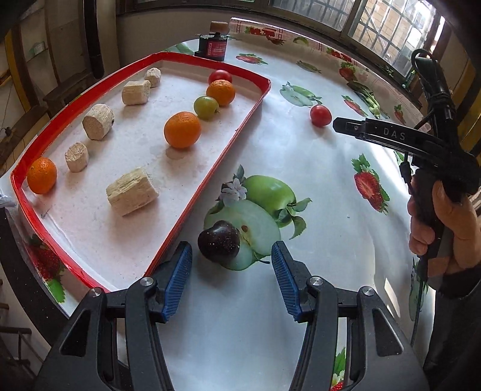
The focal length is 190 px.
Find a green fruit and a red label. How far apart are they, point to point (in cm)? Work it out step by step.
Green fruit: at (268, 192), depth ≈ 16.2 cm
Red label: at (216, 48), depth ≈ 27.8 cm
Offset across the image ≈ 29.6 cm
Depth offset = 27.8 - 16.2 = 11.6 cm
Distance = sqrt(offset across the image^2 + depth offset^2) = sqrt(29.6^2 + 11.6^2) = 31.8 cm
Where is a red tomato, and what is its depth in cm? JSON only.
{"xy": [321, 117], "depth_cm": 22.0}
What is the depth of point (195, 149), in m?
0.170
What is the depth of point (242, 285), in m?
0.120
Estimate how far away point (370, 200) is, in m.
0.184
